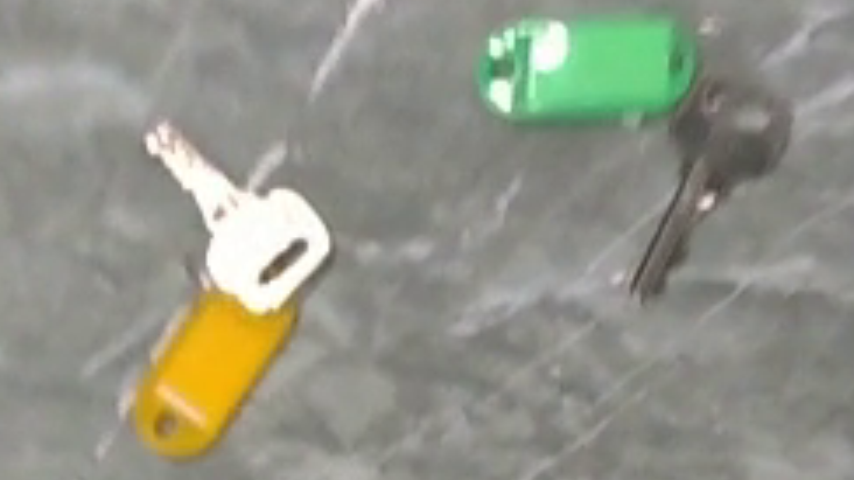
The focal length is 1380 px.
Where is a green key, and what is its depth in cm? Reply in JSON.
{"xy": [547, 64], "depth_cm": 30.5}
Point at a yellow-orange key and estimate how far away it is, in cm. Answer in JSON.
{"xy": [222, 352], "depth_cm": 30.8}
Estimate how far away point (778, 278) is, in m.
0.30
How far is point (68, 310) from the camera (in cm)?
31.9
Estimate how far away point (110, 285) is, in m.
0.32
